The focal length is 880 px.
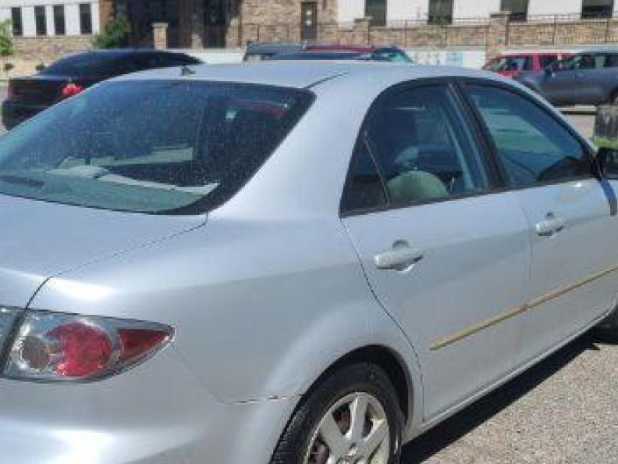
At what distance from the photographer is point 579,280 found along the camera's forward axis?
13.8 feet

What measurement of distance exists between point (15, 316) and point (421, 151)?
1790mm

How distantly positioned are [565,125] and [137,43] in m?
50.1

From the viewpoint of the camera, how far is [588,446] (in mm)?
3869

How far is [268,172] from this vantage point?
8.91 ft

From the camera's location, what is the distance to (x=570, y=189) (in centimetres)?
416

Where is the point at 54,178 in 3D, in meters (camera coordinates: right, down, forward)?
(-0.87, -0.18, 2.97)

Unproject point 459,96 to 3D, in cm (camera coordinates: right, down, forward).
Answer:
(61, -55, 367)

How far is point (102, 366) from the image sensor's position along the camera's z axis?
6.89 feet

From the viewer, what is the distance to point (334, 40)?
43.3m

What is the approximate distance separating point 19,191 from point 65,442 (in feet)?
3.54

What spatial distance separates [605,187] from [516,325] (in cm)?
115

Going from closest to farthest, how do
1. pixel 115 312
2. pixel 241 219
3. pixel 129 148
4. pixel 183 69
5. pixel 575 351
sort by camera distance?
pixel 115 312
pixel 241 219
pixel 129 148
pixel 183 69
pixel 575 351

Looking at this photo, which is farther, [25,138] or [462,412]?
[462,412]

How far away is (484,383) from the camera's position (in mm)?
3588

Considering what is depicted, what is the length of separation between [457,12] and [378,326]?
40077mm

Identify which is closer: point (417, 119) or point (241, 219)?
point (241, 219)

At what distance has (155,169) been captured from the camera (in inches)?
116

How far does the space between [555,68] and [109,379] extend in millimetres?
24847

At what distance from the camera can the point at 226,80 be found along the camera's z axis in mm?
3375

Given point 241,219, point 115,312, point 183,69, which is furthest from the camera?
point 183,69

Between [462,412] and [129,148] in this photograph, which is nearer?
[129,148]

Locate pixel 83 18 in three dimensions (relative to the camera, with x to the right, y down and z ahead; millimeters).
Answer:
(-14213, -13393, 55139)
